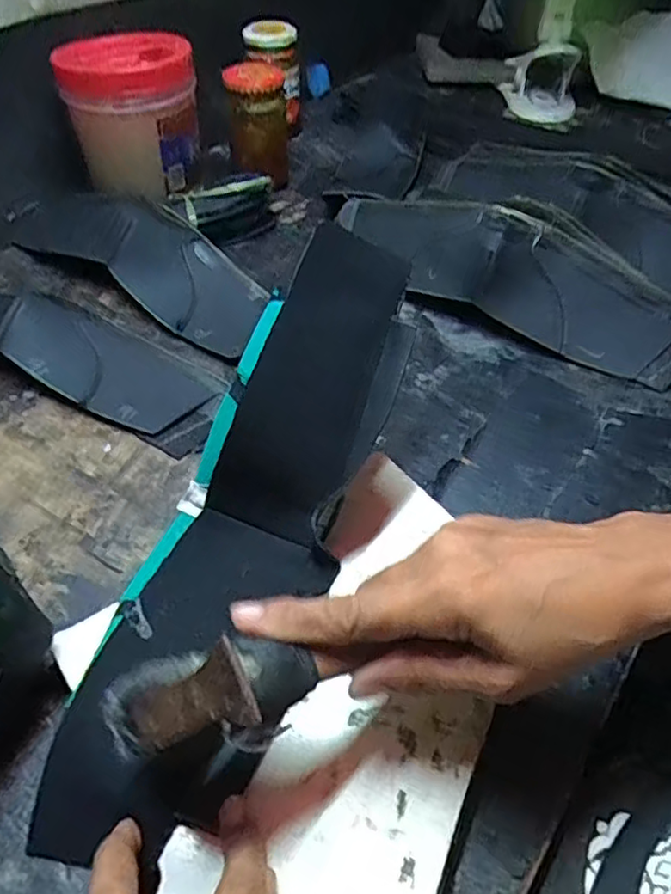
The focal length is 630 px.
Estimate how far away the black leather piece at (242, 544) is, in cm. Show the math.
Edge pixels: (389, 254), (83, 865)
Actual span: about 35.6 cm
Span in the image = sqrt((389 - 83)^2 + (865 - 254)^2) = 683 px
Distance from the camera = focal length * actual span / span in the image = 630 * 35.6 / 683 = 32.8 cm
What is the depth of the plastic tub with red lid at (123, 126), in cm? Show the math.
Edge pixels: (126, 32), (127, 194)
Actual span: about 15.3 cm
Span in the image = sqrt((127 - 126)^2 + (194 - 32)^2) = 162 px
Distance from the camera = focal length * actual span / span in the image = 630 * 15.3 / 162 = 59.5 cm
